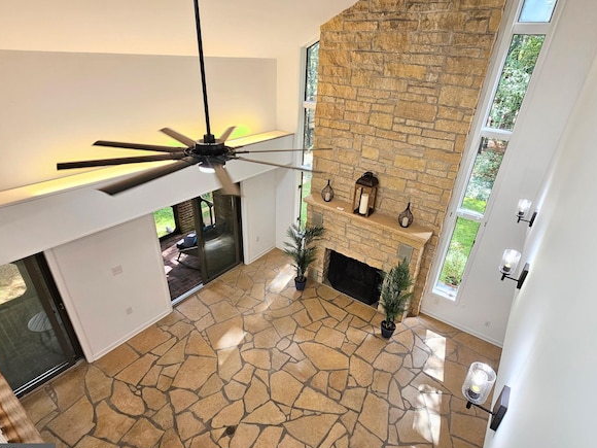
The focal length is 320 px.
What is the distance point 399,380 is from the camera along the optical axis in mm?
5111

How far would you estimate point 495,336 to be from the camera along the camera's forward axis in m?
5.75

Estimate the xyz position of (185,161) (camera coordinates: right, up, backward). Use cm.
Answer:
(-80, 45, -233)

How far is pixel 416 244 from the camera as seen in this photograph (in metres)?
5.46

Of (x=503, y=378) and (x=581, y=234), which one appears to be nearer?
(x=581, y=234)

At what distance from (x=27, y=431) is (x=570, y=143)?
552cm

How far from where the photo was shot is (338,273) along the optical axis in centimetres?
701

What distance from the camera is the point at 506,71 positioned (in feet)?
14.8

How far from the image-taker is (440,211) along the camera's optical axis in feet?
17.6

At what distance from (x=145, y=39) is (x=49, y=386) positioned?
5.04m

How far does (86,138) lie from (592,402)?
5.22 meters

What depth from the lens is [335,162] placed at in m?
6.13

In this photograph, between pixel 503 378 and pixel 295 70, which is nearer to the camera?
pixel 503 378

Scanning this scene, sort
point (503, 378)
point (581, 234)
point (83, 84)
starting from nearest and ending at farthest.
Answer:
point (581, 234) → point (503, 378) → point (83, 84)

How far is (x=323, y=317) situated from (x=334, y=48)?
4.81 meters

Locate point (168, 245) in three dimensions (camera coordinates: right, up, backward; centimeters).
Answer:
(-338, -56, -853)

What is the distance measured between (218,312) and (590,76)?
6440 millimetres

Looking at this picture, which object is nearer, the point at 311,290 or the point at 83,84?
the point at 83,84

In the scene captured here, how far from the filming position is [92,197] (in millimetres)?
4180

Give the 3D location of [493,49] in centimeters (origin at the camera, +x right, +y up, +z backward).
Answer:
(265, 236, -435)

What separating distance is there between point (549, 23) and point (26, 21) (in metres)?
5.86

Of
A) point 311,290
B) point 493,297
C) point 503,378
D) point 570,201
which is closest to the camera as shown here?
point 570,201

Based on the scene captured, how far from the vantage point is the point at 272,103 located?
687cm
